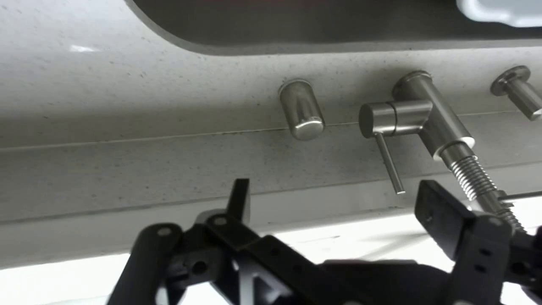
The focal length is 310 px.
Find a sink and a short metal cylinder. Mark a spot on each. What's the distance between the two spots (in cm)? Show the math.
Sink: at (262, 29), depth ≈ 37.8 cm
Short metal cylinder: at (302, 111), depth ≈ 36.3 cm
Difference in the image plane ≈ 11.2 cm
Depth difference = 37.8 - 36.3 = 1.5 cm
Distance = sqrt(difference in the image plane^2 + depth difference^2) = sqrt(11.2^2 + 1.5^2) = 11.3 cm
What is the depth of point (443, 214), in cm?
13.3
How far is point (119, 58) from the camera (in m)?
0.321
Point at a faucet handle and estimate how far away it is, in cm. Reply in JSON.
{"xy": [389, 163], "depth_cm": 35.6}
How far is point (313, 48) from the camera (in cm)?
36.7
